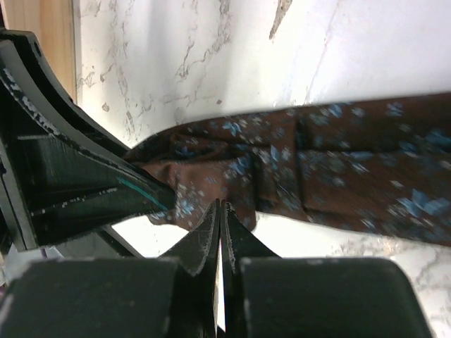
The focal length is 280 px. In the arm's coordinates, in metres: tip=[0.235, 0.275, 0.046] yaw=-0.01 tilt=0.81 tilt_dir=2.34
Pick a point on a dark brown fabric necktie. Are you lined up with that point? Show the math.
Dark brown fabric necktie: at (363, 167)
Spot straight below the gripper: (254, 187)
Error right in the image ≈ 0.064 m
Error up in the image ≈ 0.030 m
Image right, in the arm's axes = (cos(yaw), sin(yaw)) = (cos(-0.01), sin(-0.01)) = (1.000, -0.010)
Image up, in the arm's axes = (-sin(yaw), cos(yaw)) = (0.010, 1.000)
Move = error right × image right + error up × image up = 0.064 × (1.000, -0.010) + 0.030 × (0.010, 1.000) = (0.064, 0.029) m
Target = tip + move = (0.235, 0.275) + (0.064, 0.029) = (0.299, 0.304) m
Length of the move = √(0.064² + 0.029²) = 0.070 m
Lined up (within 0.02 m)? 0.070 ≥ 0.02, so no
